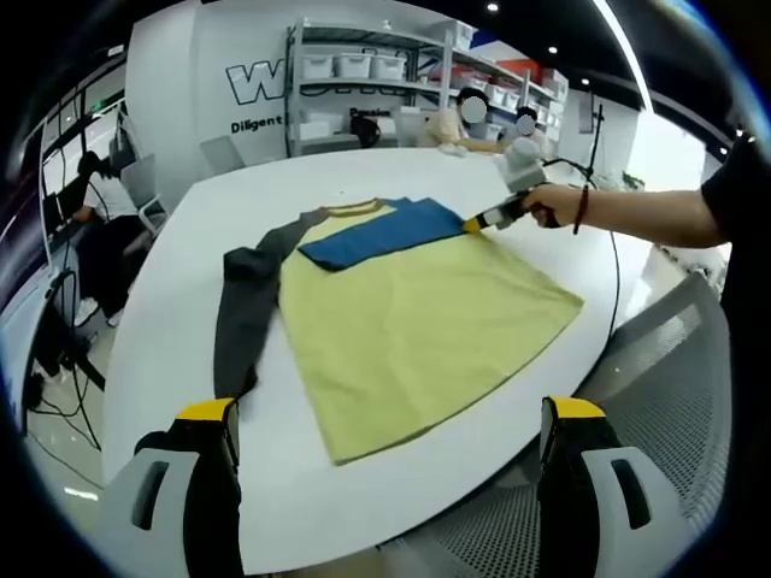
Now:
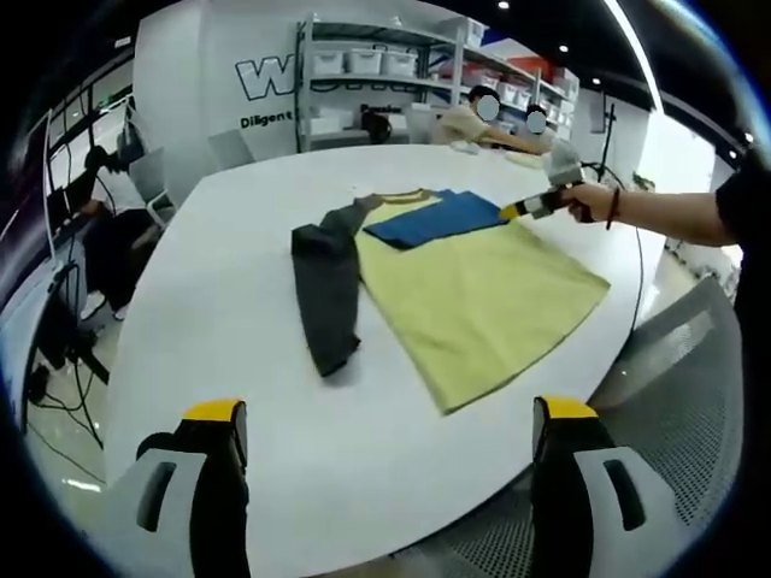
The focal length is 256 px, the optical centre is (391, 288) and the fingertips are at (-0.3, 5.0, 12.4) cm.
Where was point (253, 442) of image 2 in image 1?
[243, 444]
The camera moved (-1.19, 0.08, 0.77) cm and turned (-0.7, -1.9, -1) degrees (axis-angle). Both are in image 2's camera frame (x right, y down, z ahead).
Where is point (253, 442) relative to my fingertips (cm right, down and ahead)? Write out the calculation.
Match in image 1: (243, 444)
Lens distortion: too large to triangulate
Depth ~ 15.2 cm
Right of the camera ~ -10.8 cm
Down from the camera ~ 12.0 cm
From the fingertips = (right, down, depth) - fingertips = (-10.8, 12.0, 15.2) - (-0.3, 5.0, 12.4) = (-10.5, 7.0, 2.8) cm
Is that point where the fingertips would close? no
